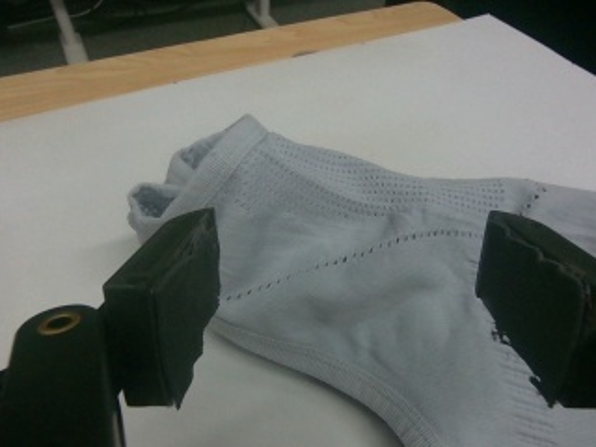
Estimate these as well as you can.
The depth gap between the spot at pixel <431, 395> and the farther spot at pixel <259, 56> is twenty-four centimetres.
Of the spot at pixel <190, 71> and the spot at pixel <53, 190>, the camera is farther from the spot at pixel <190, 71>.
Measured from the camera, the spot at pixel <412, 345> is nineteen centimetres away.
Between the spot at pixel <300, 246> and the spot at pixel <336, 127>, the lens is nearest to the spot at pixel <300, 246>.
